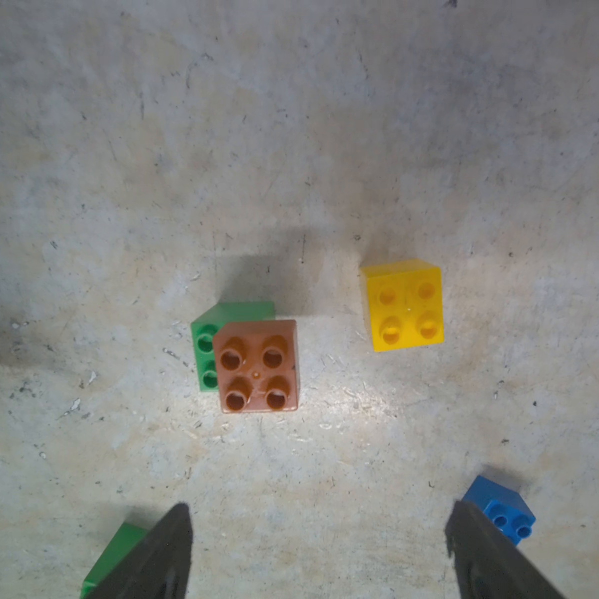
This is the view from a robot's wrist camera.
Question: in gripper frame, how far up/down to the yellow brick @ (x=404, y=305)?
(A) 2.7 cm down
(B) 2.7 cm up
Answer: B

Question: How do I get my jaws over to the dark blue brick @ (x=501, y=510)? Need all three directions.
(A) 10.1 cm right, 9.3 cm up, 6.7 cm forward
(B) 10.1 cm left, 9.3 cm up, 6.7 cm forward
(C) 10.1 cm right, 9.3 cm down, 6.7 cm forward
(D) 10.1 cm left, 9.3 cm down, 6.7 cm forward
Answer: C

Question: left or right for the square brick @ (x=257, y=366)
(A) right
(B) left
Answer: B

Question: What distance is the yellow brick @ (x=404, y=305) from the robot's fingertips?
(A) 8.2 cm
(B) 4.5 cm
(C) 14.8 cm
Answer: A

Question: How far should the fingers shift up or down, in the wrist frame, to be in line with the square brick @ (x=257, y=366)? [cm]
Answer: 1.2 cm up

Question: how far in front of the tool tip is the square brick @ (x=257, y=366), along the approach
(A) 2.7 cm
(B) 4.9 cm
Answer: B

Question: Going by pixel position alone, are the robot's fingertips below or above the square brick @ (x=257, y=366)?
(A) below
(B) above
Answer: A

